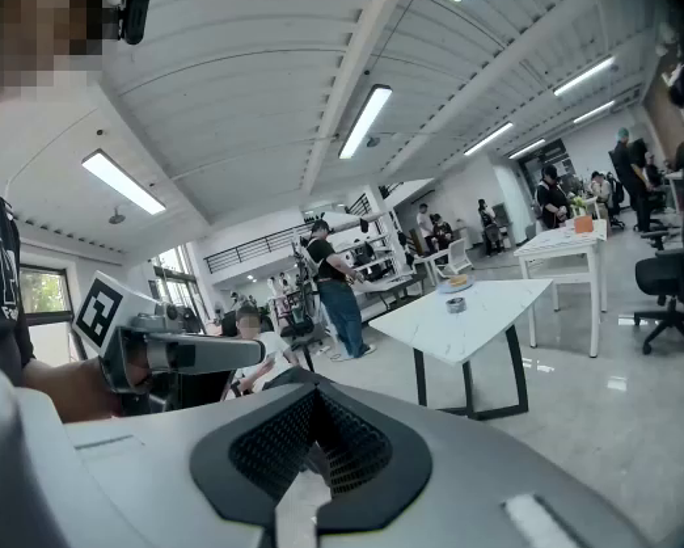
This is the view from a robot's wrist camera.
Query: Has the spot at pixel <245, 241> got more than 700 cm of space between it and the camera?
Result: Nope
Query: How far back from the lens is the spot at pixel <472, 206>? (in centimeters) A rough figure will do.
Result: Close to 503 cm.
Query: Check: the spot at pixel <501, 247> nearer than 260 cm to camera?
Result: Nope
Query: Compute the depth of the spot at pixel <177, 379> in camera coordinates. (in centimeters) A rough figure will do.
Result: Its depth is about 15 cm.
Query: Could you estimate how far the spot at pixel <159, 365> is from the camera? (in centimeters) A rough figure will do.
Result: 13 cm from the camera.
